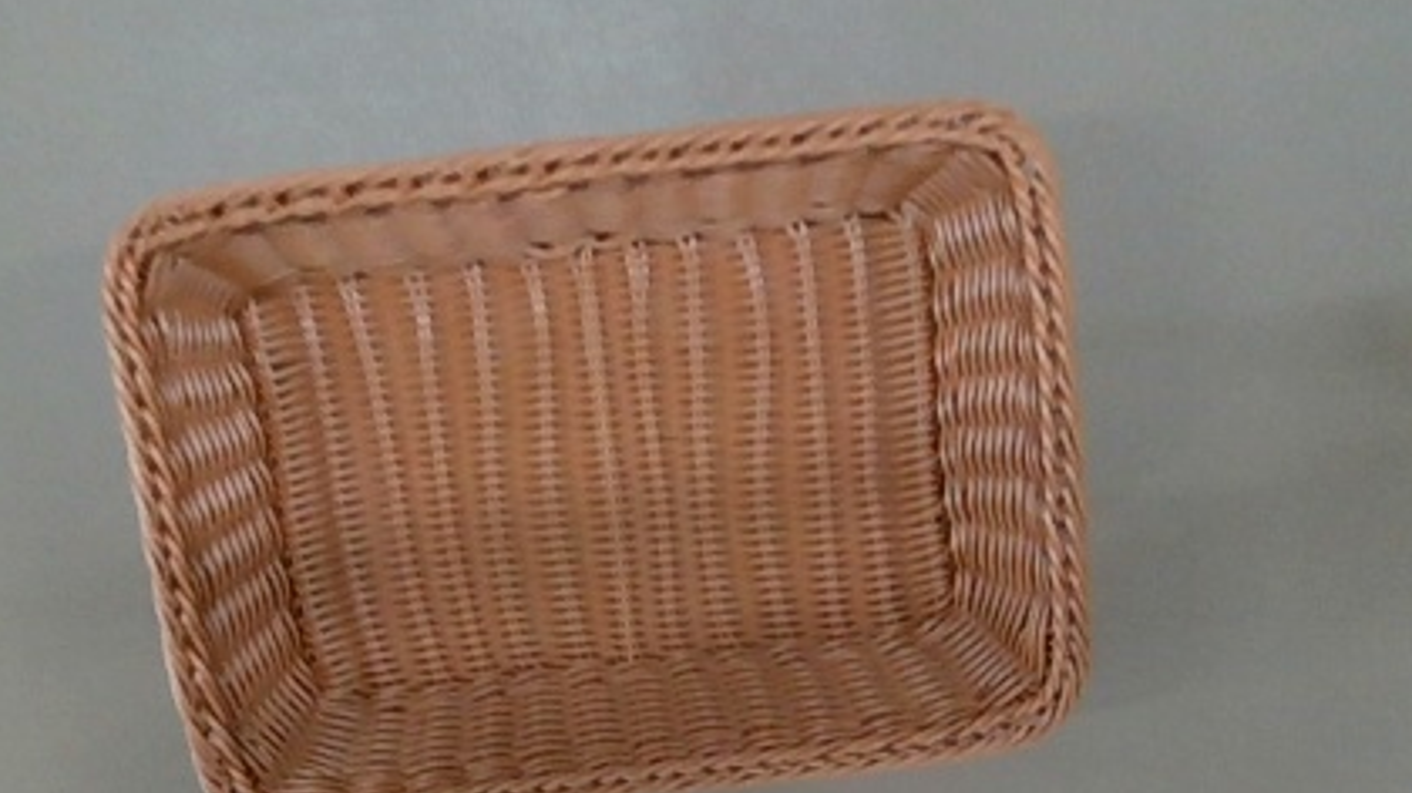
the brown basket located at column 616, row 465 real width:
33 centimetres
